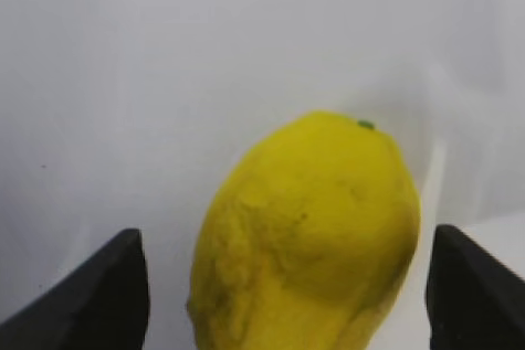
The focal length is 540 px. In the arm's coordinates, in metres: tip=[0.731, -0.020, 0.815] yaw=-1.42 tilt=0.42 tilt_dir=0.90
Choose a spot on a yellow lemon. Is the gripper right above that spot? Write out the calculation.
Yellow lemon: at (304, 248)
Where the gripper would land: (283, 264)
Error right in the picture ~ 0.007 m
Error up in the picture ~ 0.006 m
Picture right, in the arm's axes = (cos(yaw), sin(yaw)) = (cos(-1.42), sin(-1.42)) = (0.150, -0.989)
Picture up, in the arm's axes = (-sin(yaw), cos(yaw)) = (0.989, 0.150)
Move = error right * picture right + error up * picture up = 0.007 * (0.150, -0.989) + 0.006 * (0.989, 0.150) = (0.007, -0.006) m
New position = tip + move = (0.731, -0.020) + (0.007, -0.006) = (0.738, -0.026) m
Length of the move = sqrt(0.007**2 + (-0.006)**2) = 0.009 m
Lined up (within 0.02 m)? 0.009 < 0.02, so yes
